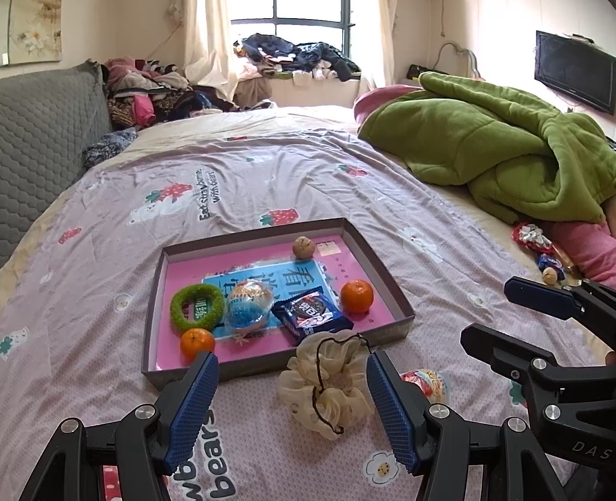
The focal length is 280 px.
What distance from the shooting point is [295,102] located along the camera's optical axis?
2.594 m

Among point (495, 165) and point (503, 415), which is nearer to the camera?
point (503, 415)

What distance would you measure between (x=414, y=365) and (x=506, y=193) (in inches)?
20.31

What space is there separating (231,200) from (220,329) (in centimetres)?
32.8

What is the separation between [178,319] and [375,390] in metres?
0.264

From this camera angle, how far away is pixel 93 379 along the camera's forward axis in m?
0.233

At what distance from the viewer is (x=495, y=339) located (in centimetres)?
11.0

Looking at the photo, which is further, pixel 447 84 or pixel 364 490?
pixel 447 84

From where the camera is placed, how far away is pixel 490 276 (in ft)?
1.221

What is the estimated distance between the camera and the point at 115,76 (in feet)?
4.175

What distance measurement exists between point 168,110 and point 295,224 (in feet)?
5.512

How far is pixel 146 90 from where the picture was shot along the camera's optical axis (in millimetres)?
1432

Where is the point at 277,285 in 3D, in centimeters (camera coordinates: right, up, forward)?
(-4.1, -4.7, 36.9)

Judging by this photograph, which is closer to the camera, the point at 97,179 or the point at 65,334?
the point at 65,334

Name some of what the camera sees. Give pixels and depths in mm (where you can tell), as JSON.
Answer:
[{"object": "cream scrunchie", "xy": [326, 388], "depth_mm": 211}, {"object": "lilac bedspread", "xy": [309, 180], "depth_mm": 633}, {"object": "crumpled green blanket", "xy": [503, 152], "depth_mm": 531}, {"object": "dark television", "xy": [577, 77]}]

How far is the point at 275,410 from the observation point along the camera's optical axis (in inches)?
8.97

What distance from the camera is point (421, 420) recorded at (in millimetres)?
68

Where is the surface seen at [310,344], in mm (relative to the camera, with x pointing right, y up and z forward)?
(3, -82, 237)
